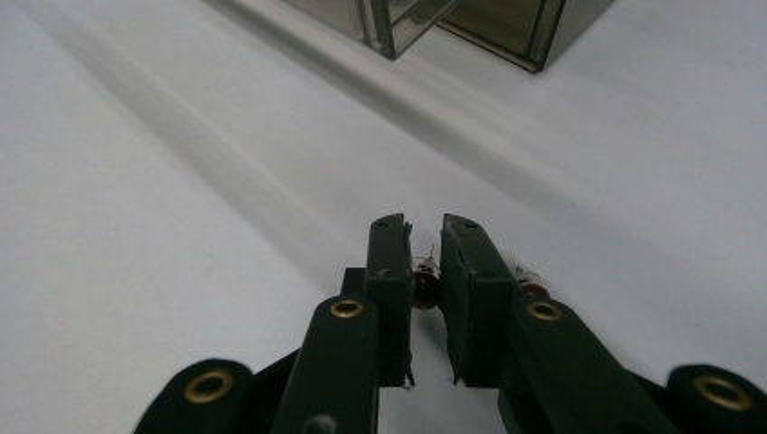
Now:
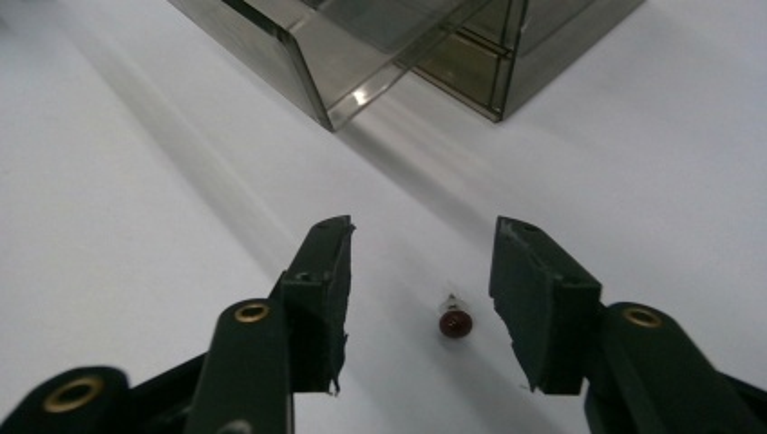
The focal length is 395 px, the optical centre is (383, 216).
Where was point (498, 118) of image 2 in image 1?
[537, 68]
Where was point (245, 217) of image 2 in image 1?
[255, 196]
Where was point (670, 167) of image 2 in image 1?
[737, 111]
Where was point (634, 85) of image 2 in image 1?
[680, 27]
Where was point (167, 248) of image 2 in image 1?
[162, 237]
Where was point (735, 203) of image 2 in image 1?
out of view
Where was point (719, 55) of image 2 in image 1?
out of view
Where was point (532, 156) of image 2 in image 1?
[581, 108]
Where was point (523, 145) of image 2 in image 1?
[569, 97]
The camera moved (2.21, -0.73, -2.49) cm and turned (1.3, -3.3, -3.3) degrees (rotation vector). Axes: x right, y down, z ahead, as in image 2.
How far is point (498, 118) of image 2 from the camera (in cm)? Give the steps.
In image 1: (537, 68)
Lens distortion: small
Without the rotation = (537, 68) rotated by (-1.3, 3.3, 3.3) degrees = (571, 84)
Shift in x = 571 - 498 = 73 px
Pixels from centre = 571 - 383 = 188 px
Depth = (focal length × move right - pixels from centre × move ahead) / shift = (395 × 2.21 - 188 × (-2.49)) / 73 = (872.95 - (-468.12)) / 73 = 1341.07 / 73 = 18.4 cm
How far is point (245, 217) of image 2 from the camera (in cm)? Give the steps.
In image 1: (255, 196)
Lens distortion: small
Without the rotation = (255, 196) rotated by (-1.3, 3.3, 3.3) degrees = (281, 199)
Shift in x = 281 - 245 = 36 px
Pixels from centre = 281 - 383 = -102 px
Depth = (focal length × move right - pixels from centre × move ahead) / shift = (395 × 2.21 - (-102) × (-2.49)) / 36 = (872.95 - 253.98) / 36 = 618.97 / 36 = 17.2 cm
